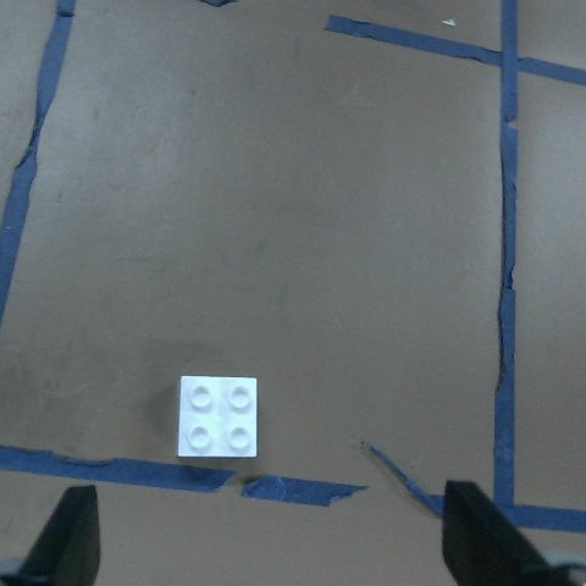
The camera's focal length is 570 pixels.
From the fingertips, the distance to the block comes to 7 cm.
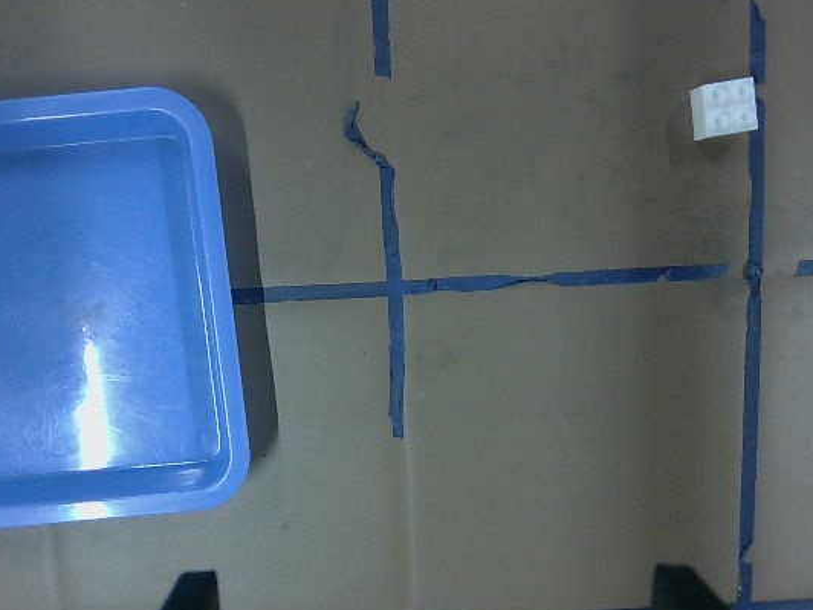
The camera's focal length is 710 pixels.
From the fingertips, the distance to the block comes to 39 cm.
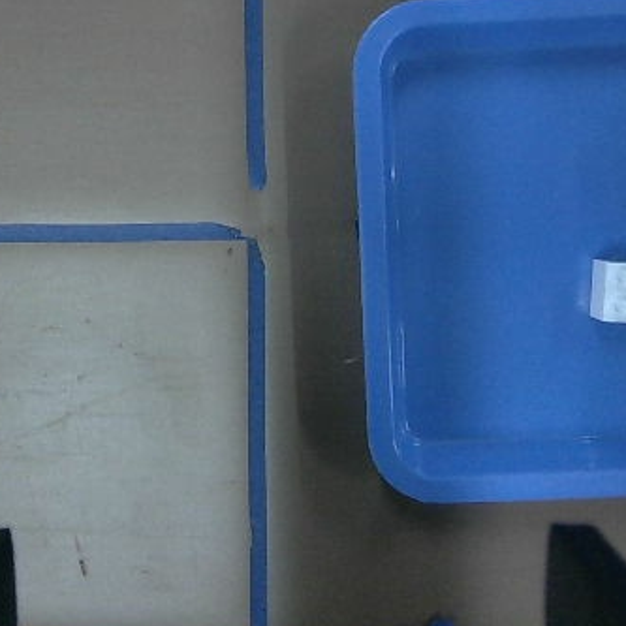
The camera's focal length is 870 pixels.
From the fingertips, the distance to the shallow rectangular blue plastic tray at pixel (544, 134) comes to 38 cm.
